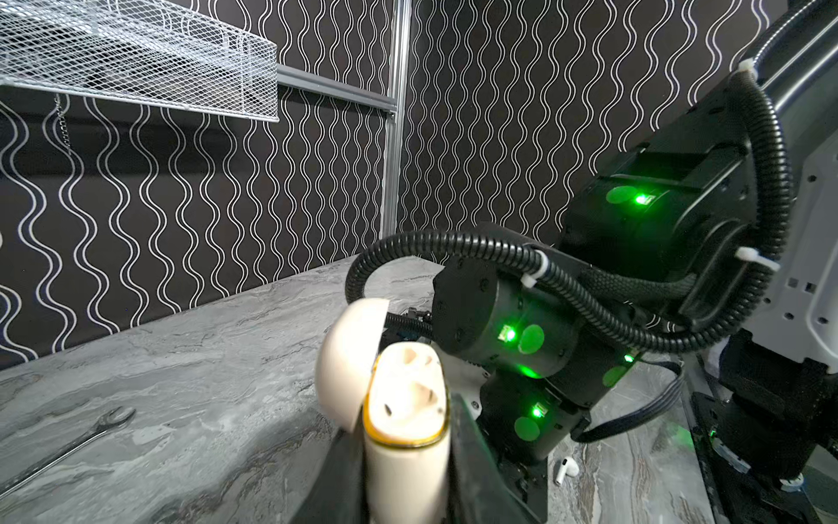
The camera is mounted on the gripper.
| claw alignment to the steel wrench | left: 31.1 cm, down: 20.6 cm |
| forward gap from the fingertips along the gripper's axis to the steel wrench | 14.2 cm |
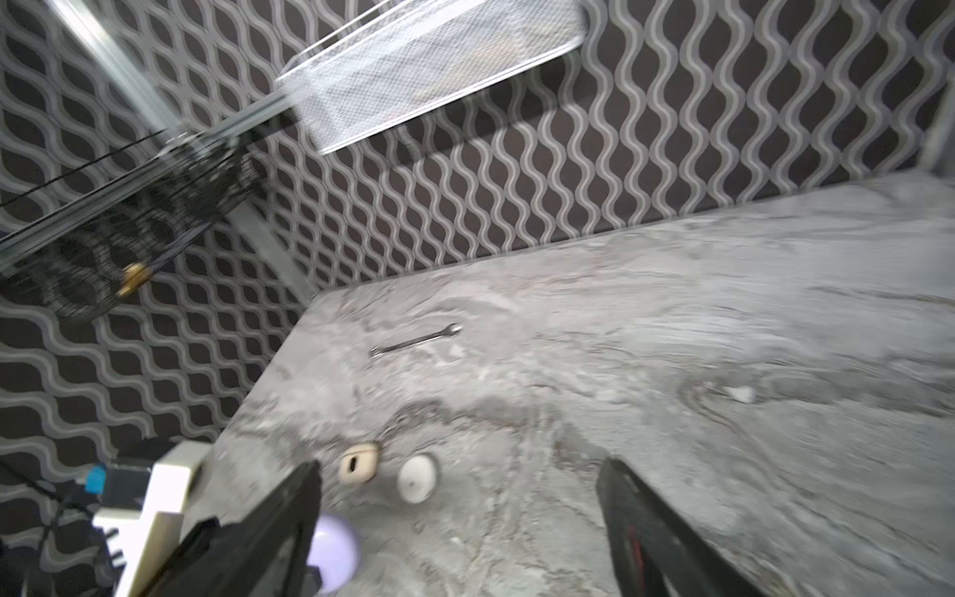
| forward gap from the fingertips along the gripper's axis to the white disc | 20.6 cm |
